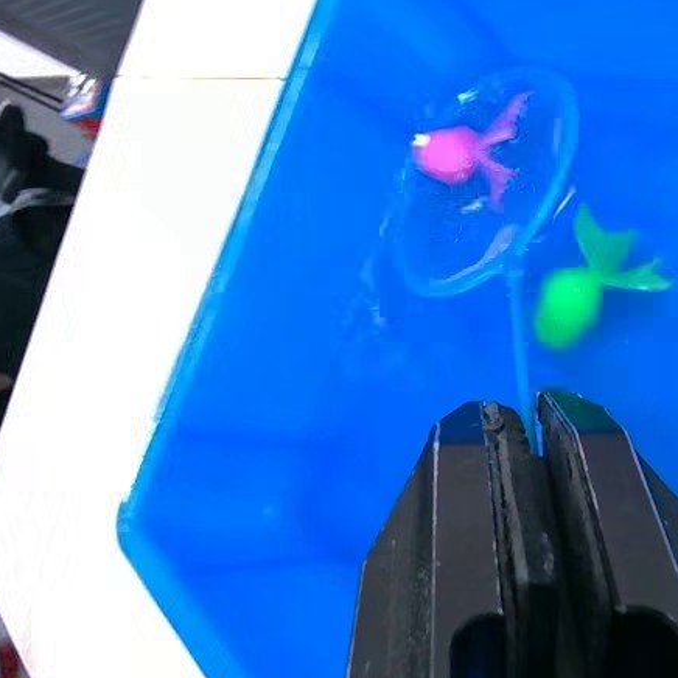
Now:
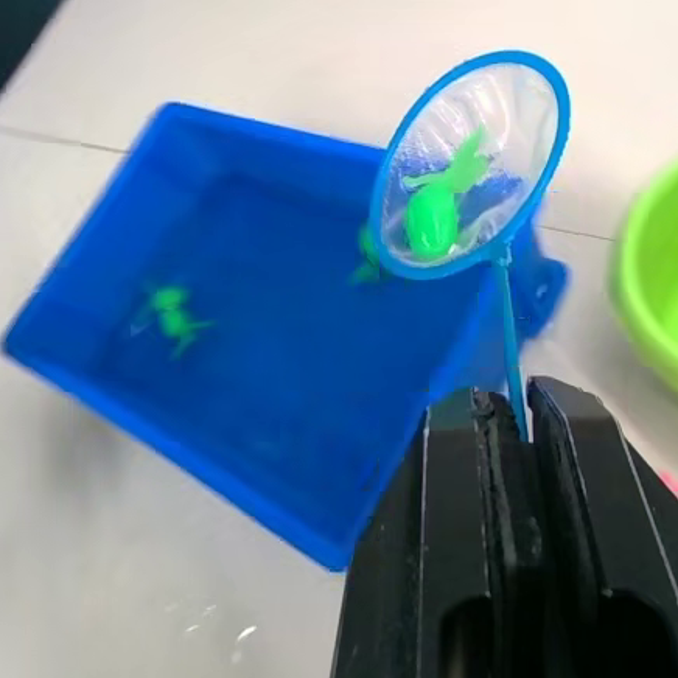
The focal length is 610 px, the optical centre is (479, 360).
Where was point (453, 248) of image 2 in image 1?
moved
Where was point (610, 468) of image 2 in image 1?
on the gripper
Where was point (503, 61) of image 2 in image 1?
out of view
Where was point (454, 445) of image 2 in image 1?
on the gripper
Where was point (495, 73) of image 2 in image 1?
out of view
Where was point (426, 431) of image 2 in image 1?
on the gripper
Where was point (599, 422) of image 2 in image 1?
on the gripper
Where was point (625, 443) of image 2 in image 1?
on the gripper
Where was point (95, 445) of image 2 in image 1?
hidden
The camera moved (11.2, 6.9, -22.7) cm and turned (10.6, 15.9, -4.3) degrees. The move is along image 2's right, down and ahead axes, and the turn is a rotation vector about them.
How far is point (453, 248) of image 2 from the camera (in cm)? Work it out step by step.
Same point in image 1: it moved, so can't triangulate
Estimated depth ~ 17.9 cm
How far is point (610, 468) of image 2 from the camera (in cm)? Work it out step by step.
Same point in image 1: it moves with the camera, so can't triangulate
Estimated depth ~ 6.7 cm
